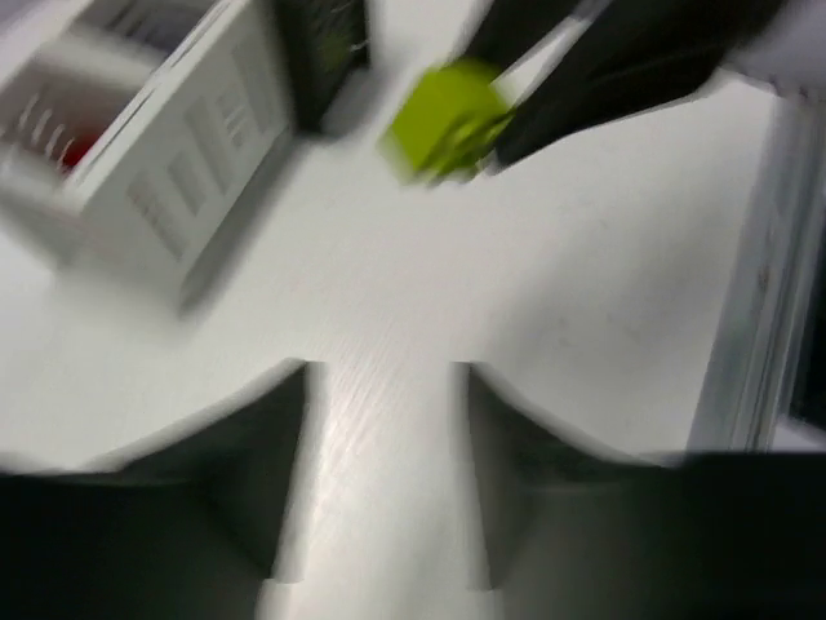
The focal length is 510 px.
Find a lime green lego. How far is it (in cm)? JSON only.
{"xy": [448, 122], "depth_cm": 15.7}
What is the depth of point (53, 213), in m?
0.28
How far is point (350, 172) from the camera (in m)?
0.42
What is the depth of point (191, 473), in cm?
6.8
